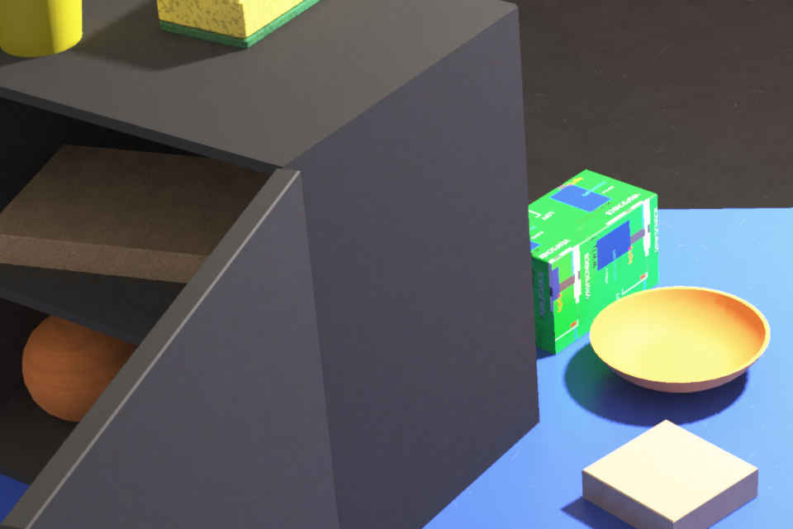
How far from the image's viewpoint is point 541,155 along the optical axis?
131.96 inches

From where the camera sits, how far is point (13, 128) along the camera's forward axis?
1.571 m

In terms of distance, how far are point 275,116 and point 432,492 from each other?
29.4cm

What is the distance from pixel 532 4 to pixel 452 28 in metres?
2.420

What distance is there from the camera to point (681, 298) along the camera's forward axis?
65.26 inches

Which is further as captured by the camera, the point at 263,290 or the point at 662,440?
the point at 662,440

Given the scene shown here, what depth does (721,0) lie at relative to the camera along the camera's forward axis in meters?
3.760

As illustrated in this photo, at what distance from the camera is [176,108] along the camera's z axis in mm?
1339

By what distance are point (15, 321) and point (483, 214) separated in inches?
14.42

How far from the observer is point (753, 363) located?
1.577 metres

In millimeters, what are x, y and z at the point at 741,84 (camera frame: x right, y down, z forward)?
(513, -267, 3498)

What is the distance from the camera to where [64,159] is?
1.571 metres

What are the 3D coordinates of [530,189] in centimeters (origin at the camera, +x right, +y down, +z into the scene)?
(18.7, -10.4, 326.8)

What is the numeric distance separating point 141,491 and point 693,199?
217.3cm

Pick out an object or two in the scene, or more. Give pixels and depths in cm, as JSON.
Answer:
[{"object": "bowl", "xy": [680, 338], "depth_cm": 164.5}]

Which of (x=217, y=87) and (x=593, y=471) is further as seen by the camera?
(x=593, y=471)

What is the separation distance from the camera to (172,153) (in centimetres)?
161.6

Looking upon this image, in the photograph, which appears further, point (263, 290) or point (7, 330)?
point (7, 330)
